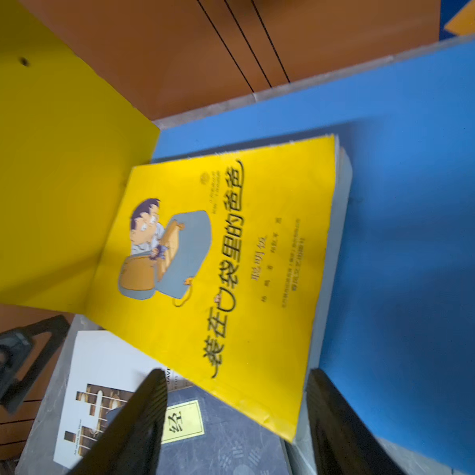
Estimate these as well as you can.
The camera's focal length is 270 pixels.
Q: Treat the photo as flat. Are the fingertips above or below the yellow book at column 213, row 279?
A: In the photo, the fingertips are below the yellow book at column 213, row 279.
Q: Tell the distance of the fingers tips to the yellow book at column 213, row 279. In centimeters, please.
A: It measures 8.1 cm.
